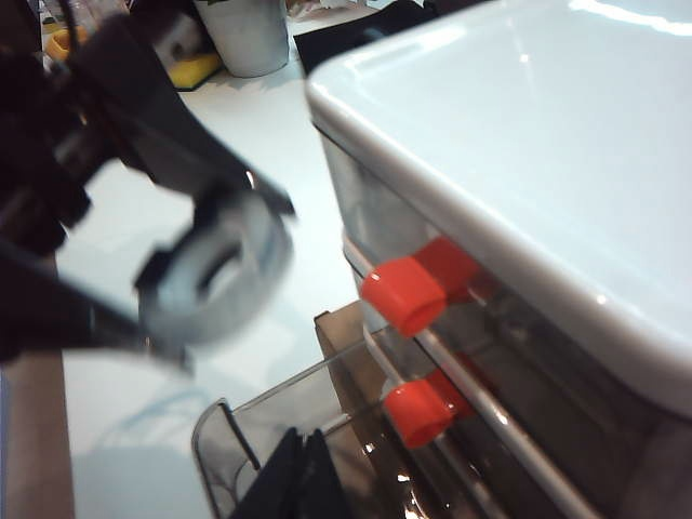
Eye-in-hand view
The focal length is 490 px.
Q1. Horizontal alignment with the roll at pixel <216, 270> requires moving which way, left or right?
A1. Left.

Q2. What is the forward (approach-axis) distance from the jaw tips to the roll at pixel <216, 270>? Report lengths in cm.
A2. 5.7 cm.

